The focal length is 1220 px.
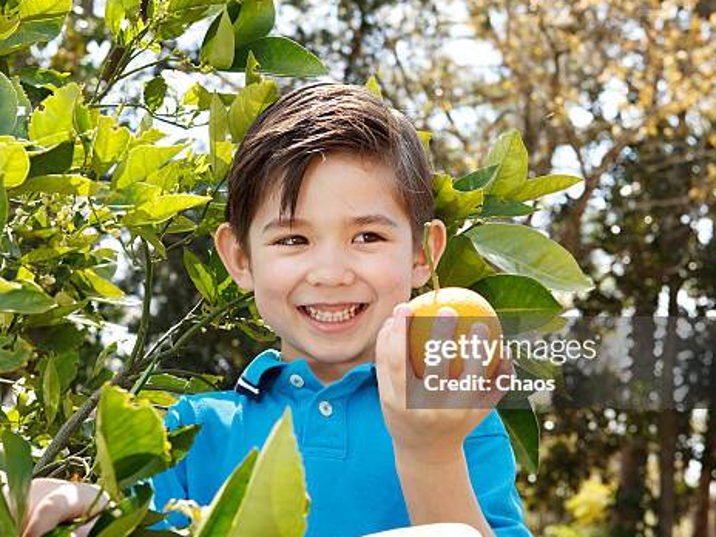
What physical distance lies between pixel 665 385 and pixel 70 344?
85 cm

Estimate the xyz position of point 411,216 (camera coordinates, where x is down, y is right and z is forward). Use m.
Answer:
(-0.04, 0.04, 1.02)

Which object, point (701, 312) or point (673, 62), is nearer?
point (673, 62)

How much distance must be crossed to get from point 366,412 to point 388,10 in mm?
5878

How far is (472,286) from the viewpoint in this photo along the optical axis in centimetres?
102

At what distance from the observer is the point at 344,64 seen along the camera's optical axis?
6.57 metres

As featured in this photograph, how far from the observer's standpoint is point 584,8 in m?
6.08

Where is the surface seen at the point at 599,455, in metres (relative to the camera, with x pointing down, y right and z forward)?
(1.25, 1.60, 8.17)

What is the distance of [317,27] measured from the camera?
6.65 metres

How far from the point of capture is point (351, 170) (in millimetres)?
993

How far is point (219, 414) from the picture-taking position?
1.03 m

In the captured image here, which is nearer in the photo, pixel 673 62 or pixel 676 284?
pixel 673 62

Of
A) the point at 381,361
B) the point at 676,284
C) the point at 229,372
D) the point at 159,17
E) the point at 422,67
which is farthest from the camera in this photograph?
the point at 676,284

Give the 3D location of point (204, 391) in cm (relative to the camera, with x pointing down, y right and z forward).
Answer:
(12, -15, 120)

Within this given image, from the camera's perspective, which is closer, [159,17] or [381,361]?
[381,361]

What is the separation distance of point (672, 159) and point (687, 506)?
119 inches

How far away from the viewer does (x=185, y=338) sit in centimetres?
103

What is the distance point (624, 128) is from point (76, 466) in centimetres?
571

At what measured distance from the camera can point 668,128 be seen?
266 inches

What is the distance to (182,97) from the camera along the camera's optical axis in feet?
3.83

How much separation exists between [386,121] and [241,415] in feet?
0.93

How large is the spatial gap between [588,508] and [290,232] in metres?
9.94

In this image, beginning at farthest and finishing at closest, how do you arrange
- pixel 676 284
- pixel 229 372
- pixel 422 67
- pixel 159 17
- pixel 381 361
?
pixel 676 284, pixel 422 67, pixel 229 372, pixel 159 17, pixel 381 361
